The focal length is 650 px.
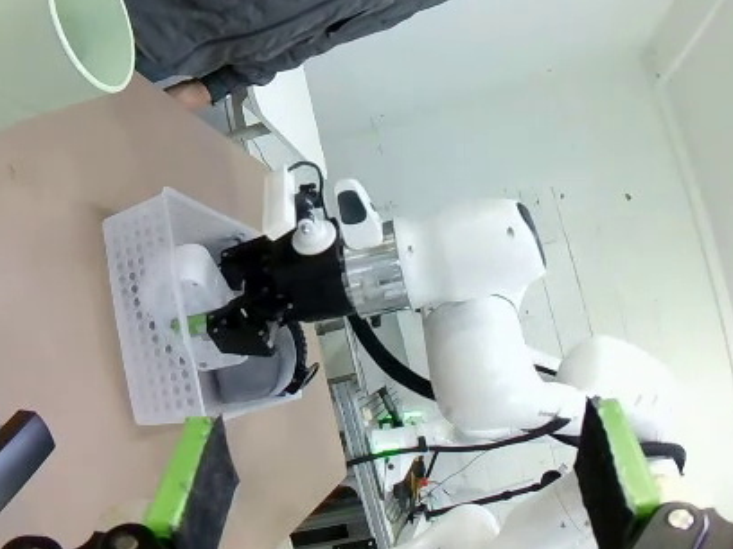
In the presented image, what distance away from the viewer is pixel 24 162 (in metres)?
0.463

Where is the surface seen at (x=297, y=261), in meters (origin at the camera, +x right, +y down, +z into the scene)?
(-0.062, -0.012, 0.583)

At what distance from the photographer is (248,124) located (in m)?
1.564

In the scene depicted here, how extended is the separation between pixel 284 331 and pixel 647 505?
639 mm

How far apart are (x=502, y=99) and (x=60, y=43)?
3.711 metres

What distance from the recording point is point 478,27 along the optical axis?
10.342ft

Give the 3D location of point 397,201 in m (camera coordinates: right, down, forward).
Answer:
(0.186, -0.427, 3.816)

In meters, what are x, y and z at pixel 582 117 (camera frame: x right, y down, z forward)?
(1.279, -0.910, 3.614)

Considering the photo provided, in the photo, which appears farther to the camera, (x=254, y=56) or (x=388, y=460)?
(x=388, y=460)

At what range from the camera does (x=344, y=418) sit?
217.4 cm

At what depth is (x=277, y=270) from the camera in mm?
587

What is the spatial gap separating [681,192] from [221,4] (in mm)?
3401

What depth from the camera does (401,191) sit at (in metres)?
3.816

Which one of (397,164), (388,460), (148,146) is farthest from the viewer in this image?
(397,164)

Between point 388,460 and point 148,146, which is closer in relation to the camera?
point 148,146

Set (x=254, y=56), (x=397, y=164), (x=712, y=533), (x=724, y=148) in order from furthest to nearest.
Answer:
1. (x=397, y=164)
2. (x=724, y=148)
3. (x=254, y=56)
4. (x=712, y=533)

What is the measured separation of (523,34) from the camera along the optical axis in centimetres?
323.8

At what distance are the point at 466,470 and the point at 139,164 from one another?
3.017m

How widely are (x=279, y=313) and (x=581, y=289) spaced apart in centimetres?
316.6

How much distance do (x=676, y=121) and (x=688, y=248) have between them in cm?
72.7

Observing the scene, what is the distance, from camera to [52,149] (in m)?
0.509

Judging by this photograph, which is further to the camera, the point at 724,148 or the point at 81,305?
the point at 724,148

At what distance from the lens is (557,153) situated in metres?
3.626
